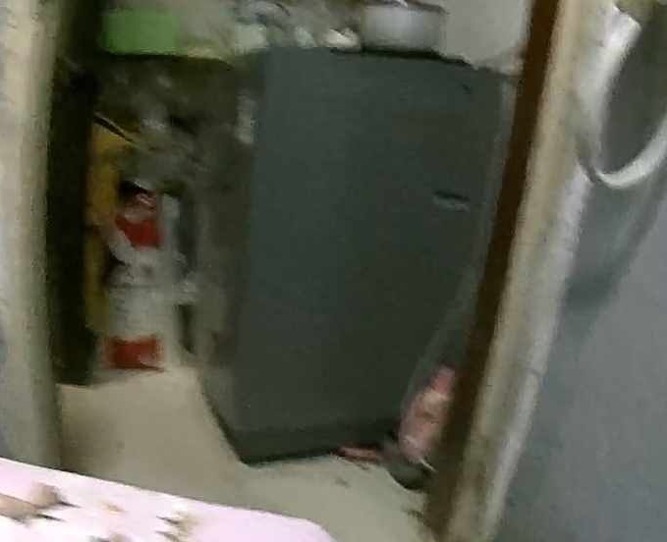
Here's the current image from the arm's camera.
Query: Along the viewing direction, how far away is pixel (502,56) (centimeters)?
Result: Somewhere near 123.9 cm.
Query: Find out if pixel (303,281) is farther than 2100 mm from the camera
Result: Nope
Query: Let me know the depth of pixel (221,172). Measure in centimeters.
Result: That's 128.7 cm.
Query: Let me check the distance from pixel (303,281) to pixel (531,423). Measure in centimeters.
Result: Best guess: 49.3 cm.
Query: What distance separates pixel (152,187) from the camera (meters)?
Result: I'd say 1.612 m.
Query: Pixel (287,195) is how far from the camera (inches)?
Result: Depth: 42.8 in.
